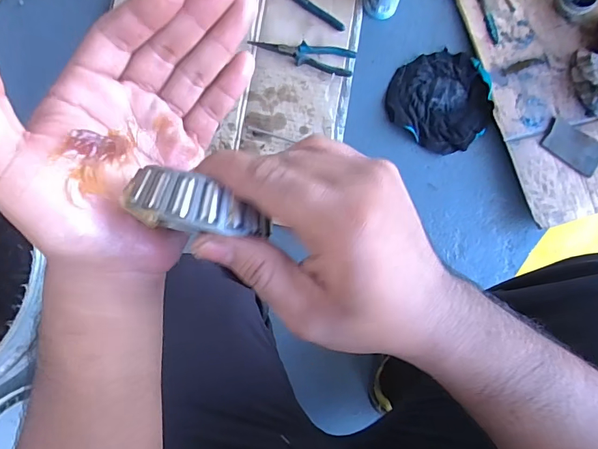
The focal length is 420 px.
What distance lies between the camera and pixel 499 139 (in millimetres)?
787

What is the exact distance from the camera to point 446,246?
2.534 feet

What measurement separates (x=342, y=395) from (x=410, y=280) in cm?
65.4

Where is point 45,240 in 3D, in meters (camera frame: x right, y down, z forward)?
(-0.112, 0.008, 0.185)

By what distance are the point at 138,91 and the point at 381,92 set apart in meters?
0.661

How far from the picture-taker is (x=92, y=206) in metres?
0.193

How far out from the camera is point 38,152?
185mm

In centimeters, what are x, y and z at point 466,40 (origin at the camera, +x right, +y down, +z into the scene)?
(32.4, -35.3, 83.8)

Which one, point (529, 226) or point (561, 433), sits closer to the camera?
point (561, 433)

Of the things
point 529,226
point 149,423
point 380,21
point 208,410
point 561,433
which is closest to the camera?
point 561,433

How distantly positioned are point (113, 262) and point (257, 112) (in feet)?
2.098

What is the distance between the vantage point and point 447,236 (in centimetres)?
77.4

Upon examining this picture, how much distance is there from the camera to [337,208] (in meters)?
0.163

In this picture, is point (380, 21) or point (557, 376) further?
point (380, 21)

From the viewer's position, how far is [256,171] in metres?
0.171

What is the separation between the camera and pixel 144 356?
0.240 m

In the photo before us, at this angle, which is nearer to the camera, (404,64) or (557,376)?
(557,376)

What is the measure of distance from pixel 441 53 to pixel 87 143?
795mm

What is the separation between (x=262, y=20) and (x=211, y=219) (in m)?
0.767

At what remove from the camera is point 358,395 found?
761 mm

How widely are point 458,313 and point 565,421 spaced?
8.2 centimetres

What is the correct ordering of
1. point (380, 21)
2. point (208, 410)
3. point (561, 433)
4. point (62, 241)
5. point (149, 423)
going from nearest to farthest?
point (62, 241) → point (561, 433) → point (149, 423) → point (208, 410) → point (380, 21)

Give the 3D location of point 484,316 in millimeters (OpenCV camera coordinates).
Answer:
(95, 47, 210)
